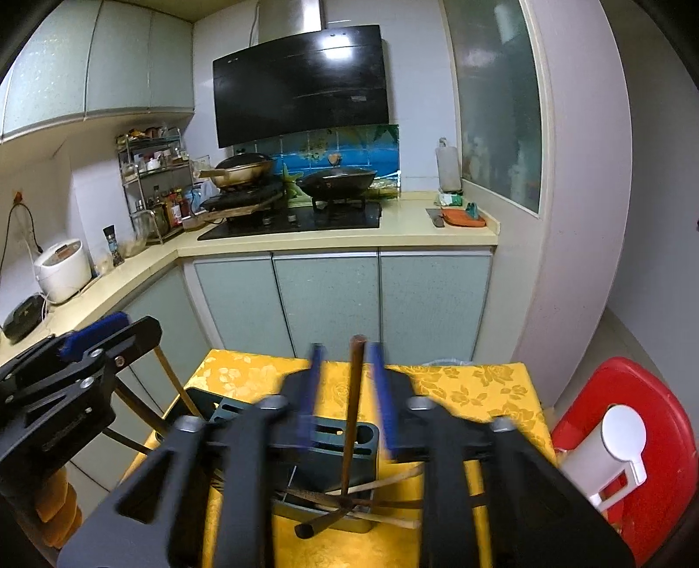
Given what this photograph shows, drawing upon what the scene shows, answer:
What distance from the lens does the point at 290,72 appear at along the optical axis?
3.008 feet

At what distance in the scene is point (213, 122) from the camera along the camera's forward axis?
117.2 centimetres

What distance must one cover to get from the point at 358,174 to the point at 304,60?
0.653 metres

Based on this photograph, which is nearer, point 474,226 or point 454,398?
point 454,398

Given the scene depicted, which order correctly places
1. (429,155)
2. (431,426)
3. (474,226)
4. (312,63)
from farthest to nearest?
(429,155)
(312,63)
(474,226)
(431,426)

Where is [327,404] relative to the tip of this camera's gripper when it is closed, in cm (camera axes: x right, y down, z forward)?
(-3.4, 15.7, 28.6)

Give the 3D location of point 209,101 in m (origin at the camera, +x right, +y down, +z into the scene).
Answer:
(-0.782, -1.055, 1.108)

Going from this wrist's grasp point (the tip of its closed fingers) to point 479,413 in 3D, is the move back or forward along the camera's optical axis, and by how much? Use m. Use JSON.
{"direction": "forward", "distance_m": 0.227}

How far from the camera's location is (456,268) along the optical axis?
834 mm

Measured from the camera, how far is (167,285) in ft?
2.969

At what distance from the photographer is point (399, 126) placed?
1112mm

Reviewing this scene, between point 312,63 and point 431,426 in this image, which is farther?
point 312,63

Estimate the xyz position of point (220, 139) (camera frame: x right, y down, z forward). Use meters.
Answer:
(-0.637, -0.746, 1.101)

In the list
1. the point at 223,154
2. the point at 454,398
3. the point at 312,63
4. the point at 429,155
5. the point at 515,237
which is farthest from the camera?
the point at 223,154

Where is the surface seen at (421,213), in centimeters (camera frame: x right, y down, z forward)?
(30.4, -30.1, 103.8)

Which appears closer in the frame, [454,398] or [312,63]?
[454,398]

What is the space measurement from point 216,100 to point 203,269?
2.870ft

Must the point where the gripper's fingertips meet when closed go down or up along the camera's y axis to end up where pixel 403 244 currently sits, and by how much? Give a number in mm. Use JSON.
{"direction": "up", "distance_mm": 170}

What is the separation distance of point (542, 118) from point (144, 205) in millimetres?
1481

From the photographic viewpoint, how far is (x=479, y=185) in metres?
0.925

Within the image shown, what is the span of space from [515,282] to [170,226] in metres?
1.489

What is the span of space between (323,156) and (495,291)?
1002 mm

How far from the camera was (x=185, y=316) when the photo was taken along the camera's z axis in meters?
1.013

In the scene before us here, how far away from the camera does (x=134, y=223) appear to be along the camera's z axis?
3.360 ft

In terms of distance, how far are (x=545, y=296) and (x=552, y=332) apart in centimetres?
14.1

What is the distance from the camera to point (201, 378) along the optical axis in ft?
1.552

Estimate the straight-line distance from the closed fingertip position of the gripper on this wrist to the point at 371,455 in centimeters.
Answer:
10.7
